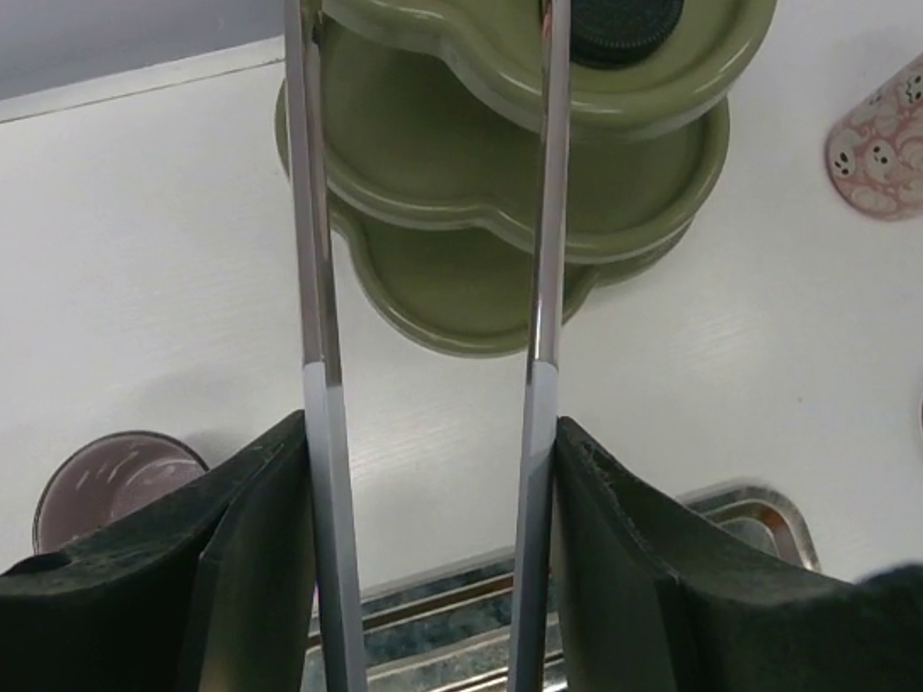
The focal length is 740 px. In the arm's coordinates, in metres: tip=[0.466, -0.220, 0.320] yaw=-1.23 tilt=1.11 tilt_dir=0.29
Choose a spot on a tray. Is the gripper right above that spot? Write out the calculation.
Tray: pixel (464, 21)
Spot straight below the gripper: (410, 478)
Error right in the picture ≈ 0.010 m
Error up in the picture ≈ 0.136 m
Picture right, in the arm's axes = (cos(yaw), sin(yaw)) = (cos(-1.23), sin(-1.23)) = (0.334, -0.942)
Picture up, in the arm's axes = (-sin(yaw), cos(yaw)) = (0.942, 0.334)
Move = error right · picture right + error up · picture up = 0.010 · (0.334, -0.942) + 0.136 · (0.942, 0.334) = (0.131, 0.036) m
Target = tip + move = (0.466, -0.220) + (0.131, 0.036) = (0.597, -0.184) m
Distance to move = √(0.131² + 0.036²) = 0.136 m
Lined up (within 0.02 m)? 0.136 ≥ 0.02, so no
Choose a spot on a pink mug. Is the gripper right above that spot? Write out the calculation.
Pink mug: pixel (918, 119)
Spot straight below the gripper: (410, 478)
Error right in the picture ≈ 0.292 m
Error up in the picture ≈ 0.205 m
Picture right, in the arm's axes = (cos(yaw), sin(yaw)) = (cos(-1.23), sin(-1.23)) = (0.334, -0.942)
Picture up, in the arm's axes = (-sin(yaw), cos(yaw)) = (0.942, 0.334)
Move = error right · picture right + error up · picture up = 0.292 · (0.334, -0.942) + 0.205 · (0.942, 0.334) = (0.291, -0.207) m
Target = tip + move = (0.466, -0.220) + (0.291, -0.207) = (0.757, -0.427) m
Distance to move = √(0.291² + (-0.207)²) = 0.357 m
Lined up (within 0.02 m)? 0.357 ≥ 0.02, so no
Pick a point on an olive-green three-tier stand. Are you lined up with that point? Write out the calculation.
Olive-green three-tier stand: pixel (429, 48)
Spot straight below the gripper: (410, 478)
Error right in the picture ≈ -0.001 m
Error up in the picture ≈ 0.133 m
Picture right, in the arm's axes = (cos(yaw), sin(yaw)) = (cos(-1.23), sin(-1.23)) = (0.334, -0.942)
Picture up, in the arm's axes = (-sin(yaw), cos(yaw)) = (0.942, 0.334)
Move = error right · picture right + error up · picture up = -0.001 · (0.334, -0.942) + 0.133 · (0.942, 0.334) = (0.125, 0.045) m
Target = tip + move = (0.466, -0.220) + (0.125, 0.045) = (0.591, -0.175) m
Distance to move = √(0.125² + 0.045²) = 0.133 m
Lined up (within 0.02 m)? 0.133 ≥ 0.02, so no
